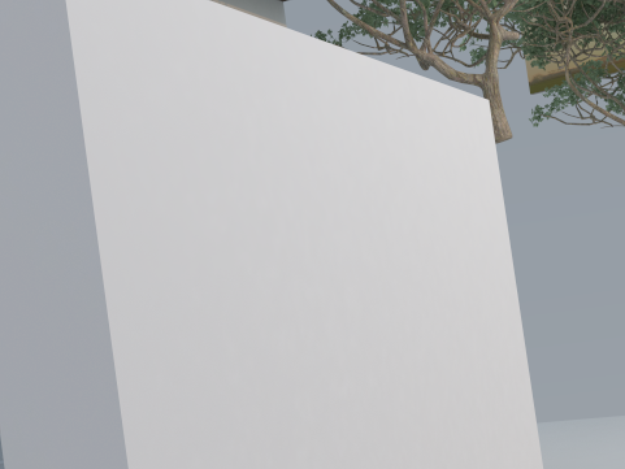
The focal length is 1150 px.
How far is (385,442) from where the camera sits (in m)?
5.07

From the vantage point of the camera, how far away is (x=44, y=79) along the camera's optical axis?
11.6 feet

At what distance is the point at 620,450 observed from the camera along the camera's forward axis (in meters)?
12.2

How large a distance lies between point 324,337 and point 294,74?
3.63ft

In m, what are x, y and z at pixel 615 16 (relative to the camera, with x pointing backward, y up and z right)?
(-15.79, 2.93, 4.07)

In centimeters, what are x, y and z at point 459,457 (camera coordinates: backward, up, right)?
(-584, -114, 75)

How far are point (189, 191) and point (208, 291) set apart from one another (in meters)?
0.35

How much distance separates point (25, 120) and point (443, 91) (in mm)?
3406

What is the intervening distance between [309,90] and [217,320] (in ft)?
4.52

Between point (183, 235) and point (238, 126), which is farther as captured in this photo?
point (238, 126)

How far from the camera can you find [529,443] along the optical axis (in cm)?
692

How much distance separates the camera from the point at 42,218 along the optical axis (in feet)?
11.6

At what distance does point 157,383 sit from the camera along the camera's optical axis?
3.60 meters

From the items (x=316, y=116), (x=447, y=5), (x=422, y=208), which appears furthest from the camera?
(x=447, y=5)

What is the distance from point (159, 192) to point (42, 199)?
412mm

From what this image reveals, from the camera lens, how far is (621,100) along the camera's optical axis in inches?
664

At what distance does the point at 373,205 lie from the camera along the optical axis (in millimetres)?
5374

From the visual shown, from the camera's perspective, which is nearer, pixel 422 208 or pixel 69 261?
pixel 69 261

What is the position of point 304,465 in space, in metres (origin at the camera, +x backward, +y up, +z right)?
(-4.37, -0.89, -0.03)

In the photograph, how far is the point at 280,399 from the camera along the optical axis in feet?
14.0

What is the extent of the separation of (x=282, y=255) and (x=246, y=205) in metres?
0.30

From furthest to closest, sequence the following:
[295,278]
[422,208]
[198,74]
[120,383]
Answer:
[422,208], [295,278], [198,74], [120,383]

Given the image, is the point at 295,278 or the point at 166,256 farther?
the point at 295,278
